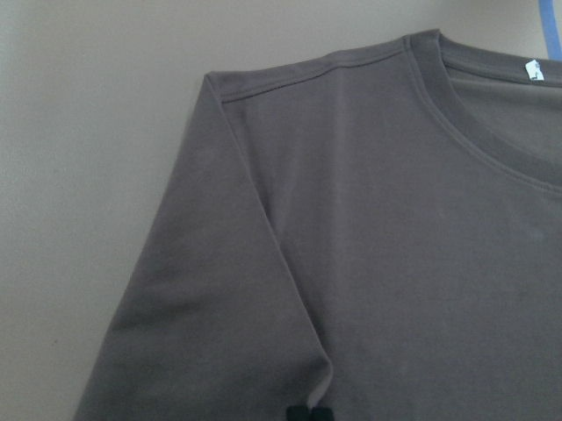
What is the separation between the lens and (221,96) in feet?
0.82

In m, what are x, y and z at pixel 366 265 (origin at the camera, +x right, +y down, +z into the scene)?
(0.043, 0.027, 0.207)

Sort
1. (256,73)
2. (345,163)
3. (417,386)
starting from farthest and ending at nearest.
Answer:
(256,73), (345,163), (417,386)

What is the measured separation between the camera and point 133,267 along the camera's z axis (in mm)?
204

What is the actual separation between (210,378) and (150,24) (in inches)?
8.88

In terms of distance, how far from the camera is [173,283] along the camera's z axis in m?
0.20

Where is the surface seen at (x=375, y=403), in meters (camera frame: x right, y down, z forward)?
(0.042, 0.084, 0.181)

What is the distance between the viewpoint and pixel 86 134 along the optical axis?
0.23 metres

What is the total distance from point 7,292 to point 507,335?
9.52 inches

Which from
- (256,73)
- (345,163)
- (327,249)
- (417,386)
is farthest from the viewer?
(256,73)

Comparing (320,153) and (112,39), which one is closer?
(320,153)

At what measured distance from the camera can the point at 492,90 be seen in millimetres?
256

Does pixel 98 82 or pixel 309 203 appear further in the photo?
pixel 98 82

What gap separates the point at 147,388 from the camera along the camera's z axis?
181 mm

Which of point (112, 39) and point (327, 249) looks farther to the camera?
point (112, 39)

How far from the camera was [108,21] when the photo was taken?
272 millimetres

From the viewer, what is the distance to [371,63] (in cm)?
26.3

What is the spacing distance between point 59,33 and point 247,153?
0.15 meters

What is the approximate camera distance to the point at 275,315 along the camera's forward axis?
0.19 meters

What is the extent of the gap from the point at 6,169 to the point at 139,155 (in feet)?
0.24

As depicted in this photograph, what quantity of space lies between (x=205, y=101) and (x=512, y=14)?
223mm

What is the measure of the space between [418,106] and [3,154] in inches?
9.56

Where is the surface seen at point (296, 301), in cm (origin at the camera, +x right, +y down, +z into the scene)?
(0.7, 4.3, 19.7)
